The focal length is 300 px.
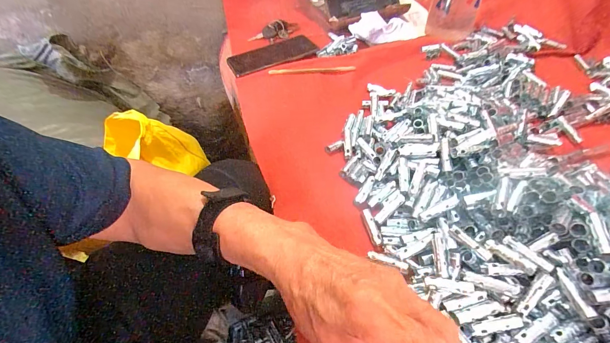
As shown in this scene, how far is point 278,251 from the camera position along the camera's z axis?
0.226m

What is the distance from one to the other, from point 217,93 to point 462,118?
667 millimetres

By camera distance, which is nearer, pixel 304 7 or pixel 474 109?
pixel 474 109

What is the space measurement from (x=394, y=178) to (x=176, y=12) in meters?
0.639

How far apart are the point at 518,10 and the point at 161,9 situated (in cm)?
76.5

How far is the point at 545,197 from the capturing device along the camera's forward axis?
0.852 feet

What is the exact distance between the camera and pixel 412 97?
17.55 inches

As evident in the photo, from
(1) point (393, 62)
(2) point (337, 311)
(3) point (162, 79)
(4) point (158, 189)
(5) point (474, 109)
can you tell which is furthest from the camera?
(3) point (162, 79)

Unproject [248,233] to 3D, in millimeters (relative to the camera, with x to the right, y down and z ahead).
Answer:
(-47, 51, 244)

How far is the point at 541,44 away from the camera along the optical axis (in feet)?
1.715

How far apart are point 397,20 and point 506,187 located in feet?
1.304

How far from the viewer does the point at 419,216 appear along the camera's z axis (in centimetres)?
29.9

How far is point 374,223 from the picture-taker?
0.309 m

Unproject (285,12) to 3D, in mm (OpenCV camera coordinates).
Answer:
(-46, -380, 704)

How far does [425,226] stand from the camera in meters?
0.296

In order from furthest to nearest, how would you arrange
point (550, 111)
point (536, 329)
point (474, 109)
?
point (550, 111) → point (474, 109) → point (536, 329)

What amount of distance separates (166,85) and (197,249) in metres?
0.648

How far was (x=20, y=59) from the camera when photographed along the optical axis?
0.626m

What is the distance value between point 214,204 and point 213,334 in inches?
9.79

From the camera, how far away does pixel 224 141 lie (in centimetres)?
90.7

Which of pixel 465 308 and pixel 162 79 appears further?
pixel 162 79

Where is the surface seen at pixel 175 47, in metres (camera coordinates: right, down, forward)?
(-0.317, -0.303, 0.721)

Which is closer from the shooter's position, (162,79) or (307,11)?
(307,11)
